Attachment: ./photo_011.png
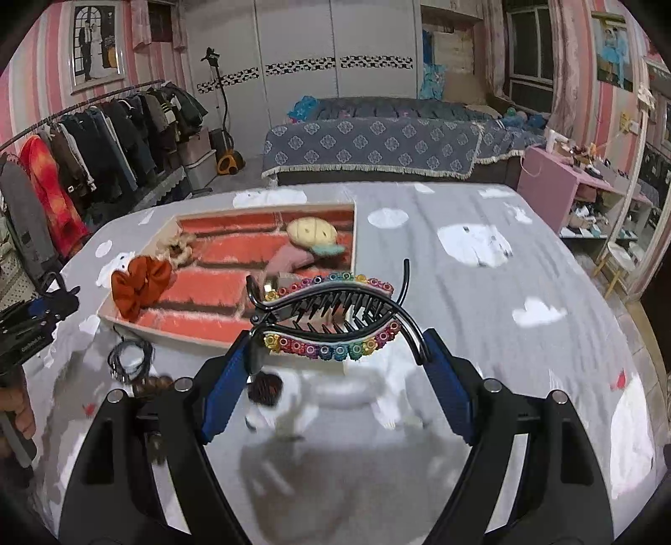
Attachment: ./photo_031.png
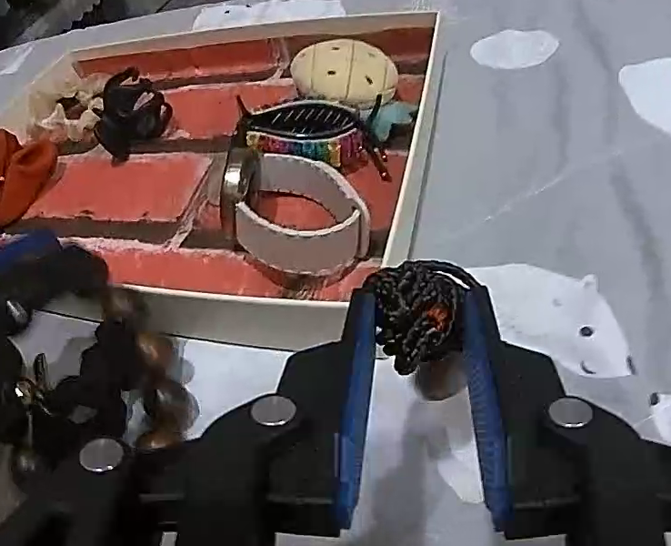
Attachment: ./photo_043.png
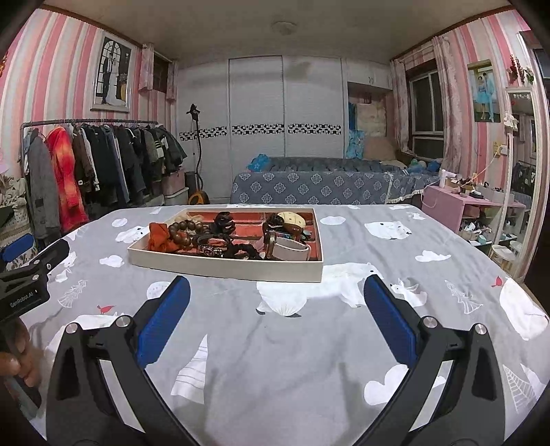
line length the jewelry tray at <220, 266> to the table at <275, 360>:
16 centimetres
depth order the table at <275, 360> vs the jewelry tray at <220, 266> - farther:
the jewelry tray
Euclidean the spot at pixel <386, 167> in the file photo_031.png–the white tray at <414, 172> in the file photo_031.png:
5 centimetres
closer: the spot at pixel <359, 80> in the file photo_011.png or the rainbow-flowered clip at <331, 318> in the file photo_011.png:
the rainbow-flowered clip at <331, 318> in the file photo_011.png
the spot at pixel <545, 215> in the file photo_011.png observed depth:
119 centimetres
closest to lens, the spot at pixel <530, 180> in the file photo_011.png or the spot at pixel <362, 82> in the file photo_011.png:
the spot at pixel <530, 180> in the file photo_011.png
